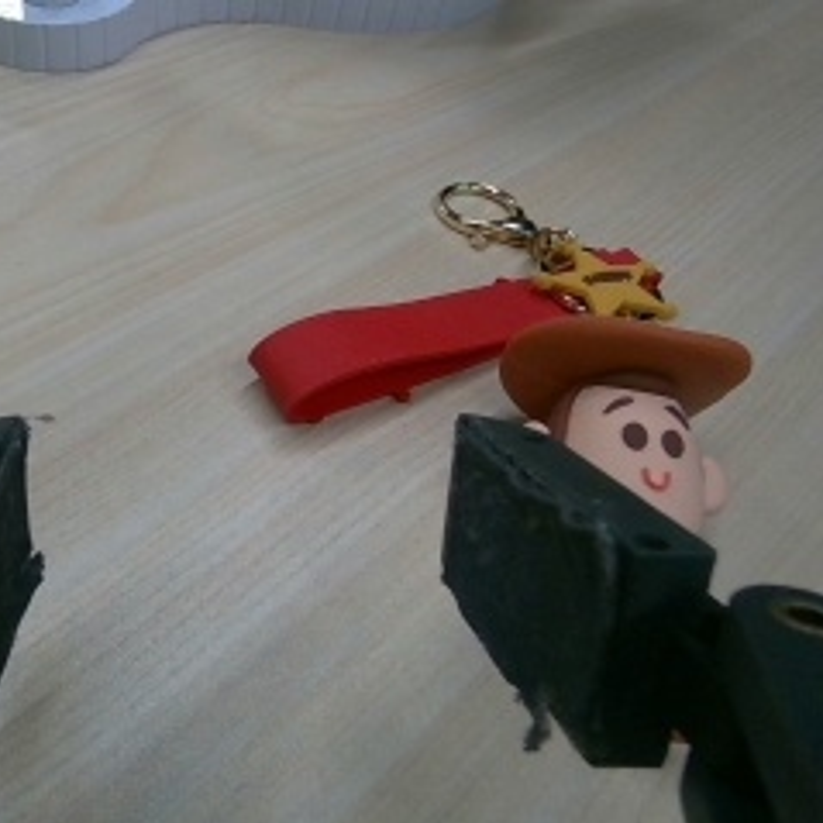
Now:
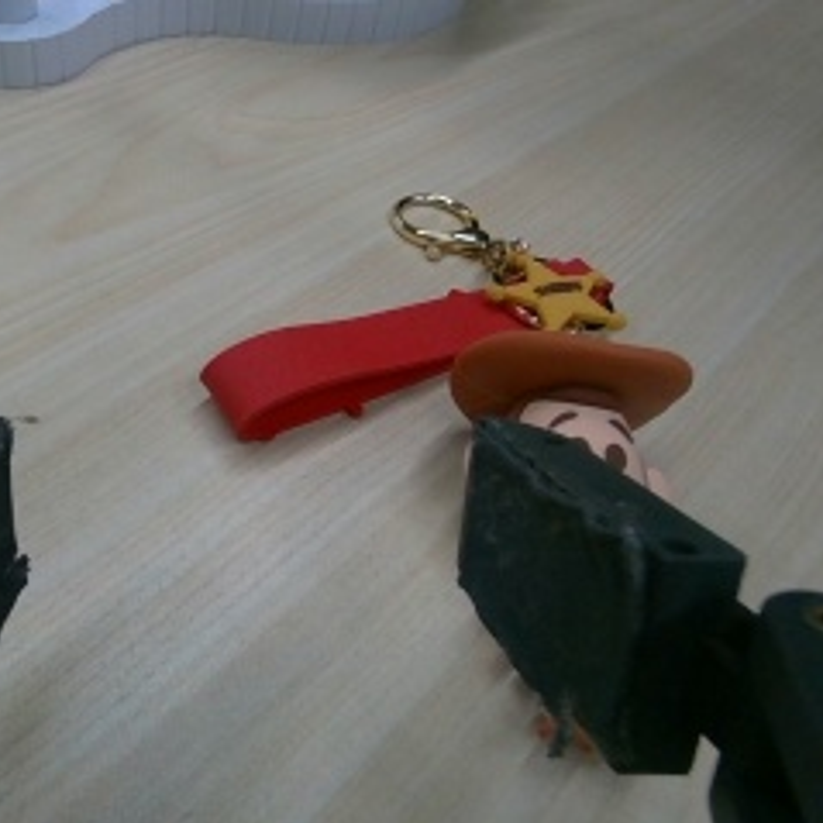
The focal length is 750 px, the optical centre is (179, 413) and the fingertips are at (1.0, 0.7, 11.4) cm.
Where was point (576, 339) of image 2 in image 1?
[629, 326]
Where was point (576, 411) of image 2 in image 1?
[632, 397]
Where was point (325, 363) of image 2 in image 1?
[373, 347]
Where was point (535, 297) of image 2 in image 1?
[584, 286]
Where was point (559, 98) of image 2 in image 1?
[602, 89]
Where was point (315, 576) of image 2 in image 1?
[363, 557]
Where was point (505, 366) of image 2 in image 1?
[556, 351]
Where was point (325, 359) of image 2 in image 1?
[373, 343]
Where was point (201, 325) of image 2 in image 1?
[248, 307]
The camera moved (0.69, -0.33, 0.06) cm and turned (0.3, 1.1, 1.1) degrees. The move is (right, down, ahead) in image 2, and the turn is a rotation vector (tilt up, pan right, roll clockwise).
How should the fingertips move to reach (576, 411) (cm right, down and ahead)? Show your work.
In image 1: (632, 397)
Lens distortion: small
With the camera's turn undone = (632, 397) rotated by (-0.3, -1.1, -1.1) degrees = (612, 393)
Parallax in x = 612 - 576 = 36 px
Pixels from centre = 612 - 179 = 433 px
Depth = (focal length * move right - pixels from centre * move ahead) / parallax = (750 * 0.69 - 433 * 0.06) / 36 = (517.5 - 25.98) / 36 = 491.52 / 36 = 13.7 cm
Right of the camera = (x - centre x) * depth / focal length = (576 - 179) * 13.7 / 750 = 7.3 cm
Down from the camera = (y - centre y) * depth / focal length = (411 - 413) * 13.7 / 750 = 0.0 cm
Offset = (right, down, depth) - fingertips = (7.3, 0.0, 13.7) - (1.0, 0.7, 11.4) = (6.3, -0.7, 2.3) cm
Between the fingers? no
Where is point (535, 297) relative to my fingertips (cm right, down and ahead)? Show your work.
In image 1: (584, 286)
Lens distortion: small
With the camera's turn undone = (584, 286) rotated by (-0.3, -1.1, -1.1) degrees = (563, 284)
Parallax in x = 563 - 535 = 28 px
Pixels from centre = 563 - 179 = 384 px
Depth = (focal length * move right - pixels from centre * move ahead) / parallax = (750 * 0.69 - 384 * 0.06) / 28 = (517.5 - 23.04) / 28 = 494.46 / 28 = 17.7 cm
Right of the camera = (x - centre x) * depth / focal length = (535 - 179) * 17.7 / 750 = 8.4 cm
Down from the camera = (y - centre y) * depth / focal length = (297 - 413) * 17.7 / 750 = -2.7 cm
Offset = (right, down, depth) - fingertips = (8.4, -2.7, 17.7) - (1.0, 0.7, 11.4) = (7.4, -3.4, 6.3) cm
Between the fingers? no
